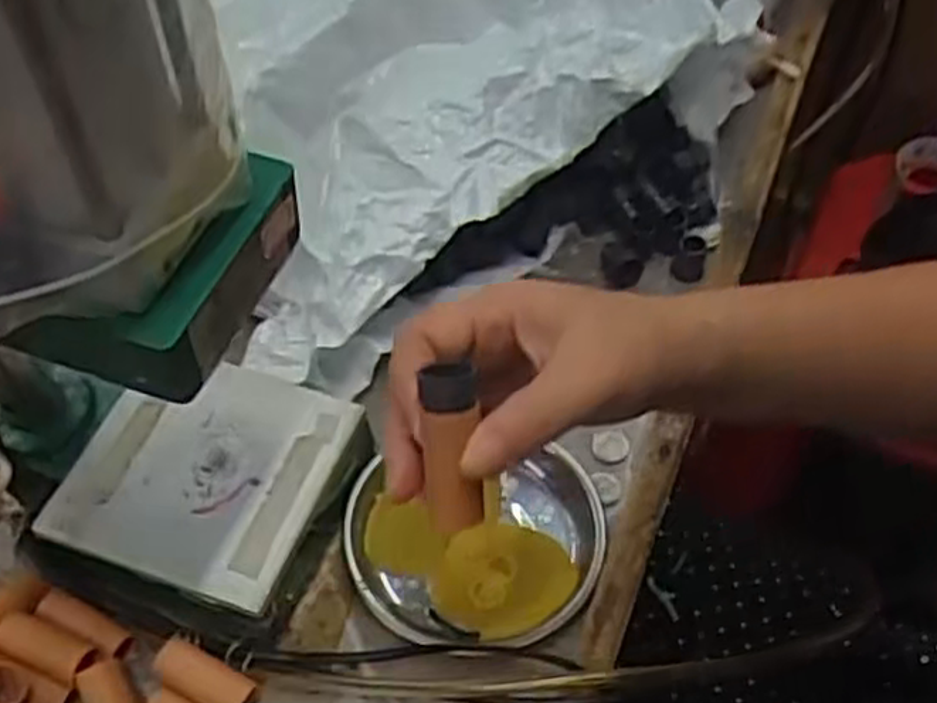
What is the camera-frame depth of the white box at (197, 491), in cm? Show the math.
Edges: (101, 421), (328, 506)
True size across the view ≈ 12.1 cm
Apparent size = sqrt((328 - 101)^2 + (506 - 421)^2) = 242 px
Focal length ≈ 980 px
Distance = focal length * true size / apparent size = 980 * 12.1 / 242 = 49.0 cm
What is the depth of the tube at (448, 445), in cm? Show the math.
Edges: (446, 361), (454, 535)
True size across the view ≈ 6.0 cm
Apparent size = sqrt((454 - 446)^2 + (535 - 361)^2) = 174 px
Distance = focal length * true size / apparent size = 980 * 6.0 / 174 = 33.8 cm
